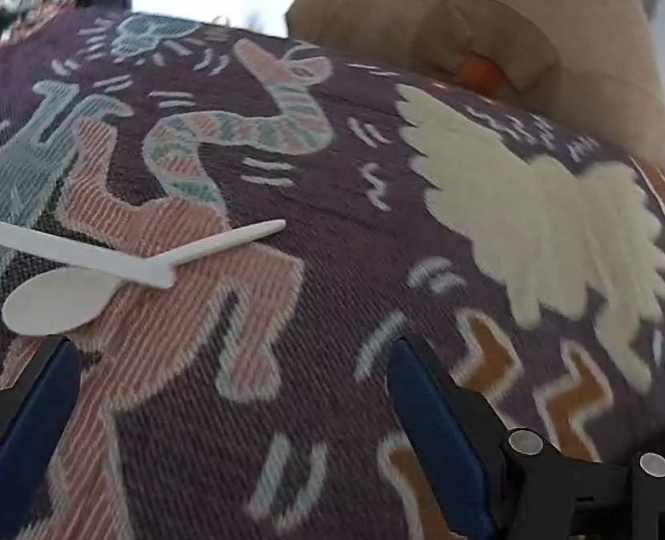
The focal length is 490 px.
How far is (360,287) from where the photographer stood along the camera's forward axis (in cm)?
25.7

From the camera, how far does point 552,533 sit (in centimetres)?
6.1

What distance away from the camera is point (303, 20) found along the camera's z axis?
63.0 cm

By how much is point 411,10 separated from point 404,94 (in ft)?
0.874

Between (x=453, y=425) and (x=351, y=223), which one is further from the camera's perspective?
(x=351, y=223)

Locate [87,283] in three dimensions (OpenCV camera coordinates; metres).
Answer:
(-0.113, 0.008, 0.210)

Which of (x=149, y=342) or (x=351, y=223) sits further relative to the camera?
(x=351, y=223)

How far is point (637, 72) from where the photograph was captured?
19.22 inches

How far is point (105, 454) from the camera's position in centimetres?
16.9

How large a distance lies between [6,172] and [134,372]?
0.163m

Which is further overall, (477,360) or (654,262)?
(654,262)

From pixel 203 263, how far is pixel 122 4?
71.11 inches

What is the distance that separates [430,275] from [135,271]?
0.158 meters

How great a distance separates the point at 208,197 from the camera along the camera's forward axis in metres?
0.277

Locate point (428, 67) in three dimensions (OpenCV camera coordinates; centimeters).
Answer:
(13.8, -26.6, 62.3)

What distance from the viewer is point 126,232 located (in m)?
0.245

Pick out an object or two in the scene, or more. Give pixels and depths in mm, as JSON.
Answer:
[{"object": "white spoon", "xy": [97, 287], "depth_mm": 210}, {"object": "tan chair", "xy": [489, 22], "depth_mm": 578}, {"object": "patterned purple cloth", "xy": [385, 271], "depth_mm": 269}]

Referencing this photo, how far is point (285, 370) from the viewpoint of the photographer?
216 mm
